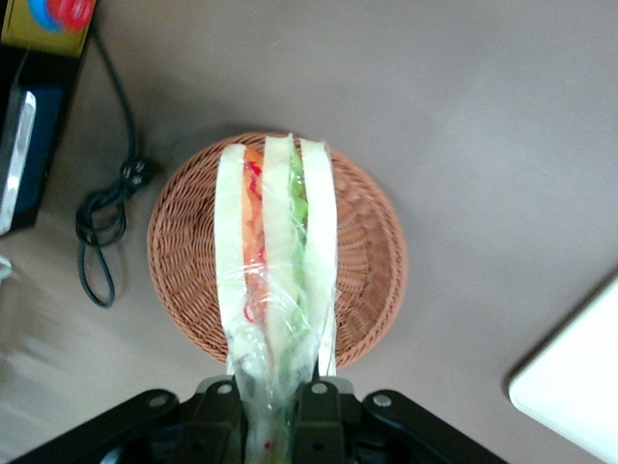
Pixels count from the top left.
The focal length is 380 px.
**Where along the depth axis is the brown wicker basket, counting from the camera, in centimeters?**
43.7cm

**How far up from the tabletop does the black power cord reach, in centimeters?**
2.7cm

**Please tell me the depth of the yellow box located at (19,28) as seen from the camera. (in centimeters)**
32.9cm

